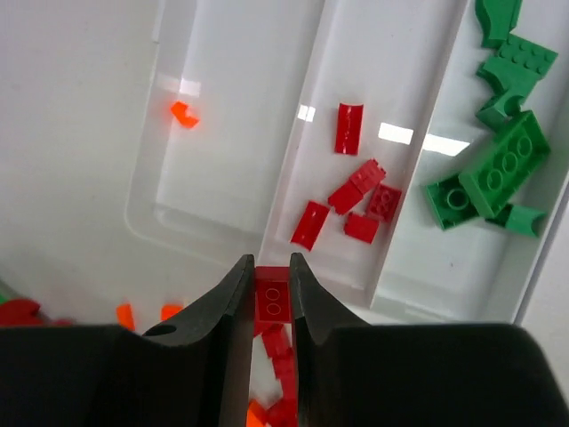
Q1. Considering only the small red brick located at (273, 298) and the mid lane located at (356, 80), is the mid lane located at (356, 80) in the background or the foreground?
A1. The background.

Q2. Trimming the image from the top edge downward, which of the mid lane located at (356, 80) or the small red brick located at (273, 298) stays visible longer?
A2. The small red brick.

